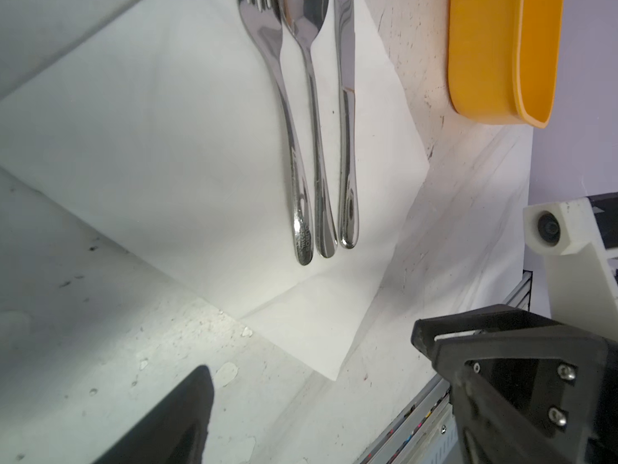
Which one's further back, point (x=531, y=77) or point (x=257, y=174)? Point (x=531, y=77)
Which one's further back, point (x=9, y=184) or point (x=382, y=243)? Point (x=382, y=243)
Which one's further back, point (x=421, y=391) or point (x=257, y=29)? Point (x=421, y=391)
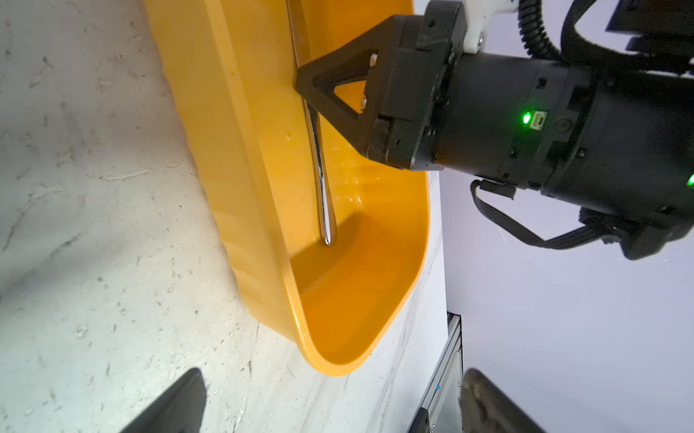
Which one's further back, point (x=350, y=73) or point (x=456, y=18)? Point (x=350, y=73)
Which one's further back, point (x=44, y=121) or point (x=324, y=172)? Point (x=324, y=172)
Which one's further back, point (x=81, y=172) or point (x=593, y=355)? Point (x=593, y=355)
